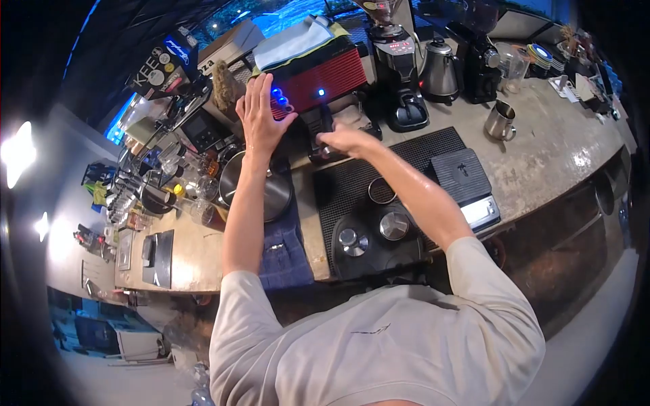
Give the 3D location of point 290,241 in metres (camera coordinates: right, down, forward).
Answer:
(-0.097, 0.109, 0.548)

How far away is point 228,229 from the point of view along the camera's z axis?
349 mm

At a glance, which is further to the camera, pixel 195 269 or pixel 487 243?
pixel 487 243

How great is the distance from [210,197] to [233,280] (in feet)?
1.167

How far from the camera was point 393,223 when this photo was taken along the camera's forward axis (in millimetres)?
429

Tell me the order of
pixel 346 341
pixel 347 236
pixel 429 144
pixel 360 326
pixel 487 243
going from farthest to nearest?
pixel 487 243 > pixel 429 144 > pixel 347 236 > pixel 360 326 > pixel 346 341

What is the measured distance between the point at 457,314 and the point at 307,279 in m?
0.374

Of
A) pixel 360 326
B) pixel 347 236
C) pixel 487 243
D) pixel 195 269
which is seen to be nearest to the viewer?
pixel 360 326

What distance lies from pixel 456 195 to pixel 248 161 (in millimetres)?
452

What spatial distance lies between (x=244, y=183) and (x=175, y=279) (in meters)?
0.726

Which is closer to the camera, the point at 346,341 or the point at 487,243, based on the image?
the point at 346,341

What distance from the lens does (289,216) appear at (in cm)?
58.3

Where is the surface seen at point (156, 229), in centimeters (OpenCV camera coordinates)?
(-98.2, 16.5, 89.8)

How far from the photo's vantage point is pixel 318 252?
0.516 meters

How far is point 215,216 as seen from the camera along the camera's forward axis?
0.515m

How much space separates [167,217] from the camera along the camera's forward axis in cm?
87.9

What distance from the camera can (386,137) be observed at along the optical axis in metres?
0.556

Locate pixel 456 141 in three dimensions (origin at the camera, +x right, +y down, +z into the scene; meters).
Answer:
(0.357, -0.163, 0.474)

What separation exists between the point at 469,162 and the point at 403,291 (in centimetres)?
33.6

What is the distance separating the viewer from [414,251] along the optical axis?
1.381ft

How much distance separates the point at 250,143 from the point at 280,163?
0.276 m

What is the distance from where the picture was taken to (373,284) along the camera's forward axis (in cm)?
121.6

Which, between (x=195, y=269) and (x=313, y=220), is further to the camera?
(x=195, y=269)
